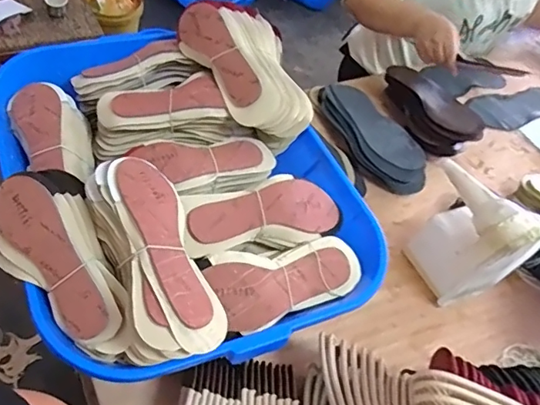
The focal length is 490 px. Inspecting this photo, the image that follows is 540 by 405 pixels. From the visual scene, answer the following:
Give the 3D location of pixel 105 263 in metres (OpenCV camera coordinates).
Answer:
(-0.209, 0.079, 0.597)

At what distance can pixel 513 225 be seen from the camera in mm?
821

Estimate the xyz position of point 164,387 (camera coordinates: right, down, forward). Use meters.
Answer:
(-0.157, 0.272, 0.714)

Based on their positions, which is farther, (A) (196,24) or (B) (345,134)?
(B) (345,134)

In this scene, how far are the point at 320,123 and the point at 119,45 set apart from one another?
0.465m

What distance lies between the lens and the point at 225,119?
0.817 m

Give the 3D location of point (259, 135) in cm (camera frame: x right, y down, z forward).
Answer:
(-2.3, -11.9, 87.7)

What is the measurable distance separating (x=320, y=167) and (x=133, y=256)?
40.3 centimetres

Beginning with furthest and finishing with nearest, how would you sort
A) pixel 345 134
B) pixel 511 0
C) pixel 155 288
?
pixel 511 0
pixel 345 134
pixel 155 288

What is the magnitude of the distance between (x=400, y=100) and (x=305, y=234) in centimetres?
61.3

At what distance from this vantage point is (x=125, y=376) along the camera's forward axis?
54.5 cm

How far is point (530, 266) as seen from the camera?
3.406ft

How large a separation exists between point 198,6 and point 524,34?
1.142 metres

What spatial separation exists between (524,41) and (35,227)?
1526mm

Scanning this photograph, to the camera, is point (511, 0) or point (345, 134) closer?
point (345, 134)

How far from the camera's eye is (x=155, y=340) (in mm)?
528

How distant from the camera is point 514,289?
1015mm

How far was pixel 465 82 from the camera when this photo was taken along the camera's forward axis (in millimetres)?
1341

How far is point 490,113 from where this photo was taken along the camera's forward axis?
4.389 ft

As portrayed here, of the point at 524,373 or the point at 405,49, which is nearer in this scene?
the point at 524,373

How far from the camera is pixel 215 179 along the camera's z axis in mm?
774

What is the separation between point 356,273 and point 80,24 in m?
1.246

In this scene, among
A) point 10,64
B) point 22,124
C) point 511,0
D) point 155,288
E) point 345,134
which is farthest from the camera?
point 511,0
